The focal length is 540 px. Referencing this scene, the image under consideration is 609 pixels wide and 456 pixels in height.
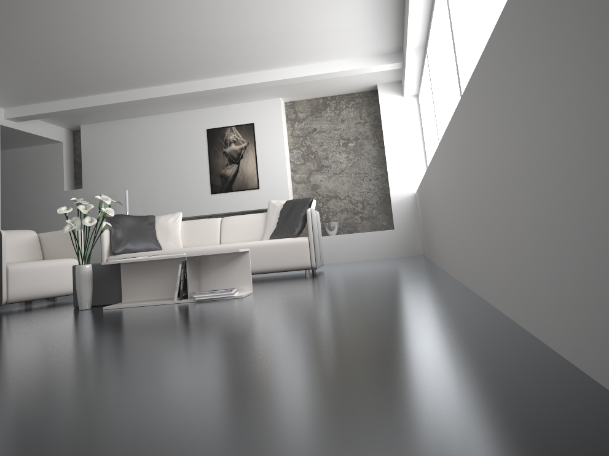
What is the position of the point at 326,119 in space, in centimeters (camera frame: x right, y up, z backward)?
(34, 165, -810)

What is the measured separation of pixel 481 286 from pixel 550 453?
172 centimetres

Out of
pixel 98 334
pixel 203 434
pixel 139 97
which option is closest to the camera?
pixel 203 434

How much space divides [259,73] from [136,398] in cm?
581

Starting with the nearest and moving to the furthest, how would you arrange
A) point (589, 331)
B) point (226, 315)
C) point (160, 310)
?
1. point (589, 331)
2. point (226, 315)
3. point (160, 310)

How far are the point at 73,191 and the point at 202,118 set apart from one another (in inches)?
92.6

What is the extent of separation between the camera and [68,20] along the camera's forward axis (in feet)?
15.4

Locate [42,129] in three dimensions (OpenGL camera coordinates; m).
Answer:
(-3.93, 1.48, -8.01)

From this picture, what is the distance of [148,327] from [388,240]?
5.43m

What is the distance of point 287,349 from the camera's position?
171cm

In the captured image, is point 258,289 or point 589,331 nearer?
point 589,331

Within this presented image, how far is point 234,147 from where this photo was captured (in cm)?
804

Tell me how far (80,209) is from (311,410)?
315 centimetres

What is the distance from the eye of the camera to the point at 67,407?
1.28 meters

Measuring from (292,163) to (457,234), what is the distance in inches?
208

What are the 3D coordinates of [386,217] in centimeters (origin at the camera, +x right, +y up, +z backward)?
(119, 16, -794)

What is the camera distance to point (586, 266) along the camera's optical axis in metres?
1.03

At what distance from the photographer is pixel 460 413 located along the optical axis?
0.97m

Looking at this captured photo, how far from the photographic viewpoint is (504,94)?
148 centimetres

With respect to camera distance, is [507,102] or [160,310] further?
[160,310]

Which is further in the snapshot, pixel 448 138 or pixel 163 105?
pixel 163 105

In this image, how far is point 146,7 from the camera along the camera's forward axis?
457 cm

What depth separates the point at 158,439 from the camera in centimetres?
100
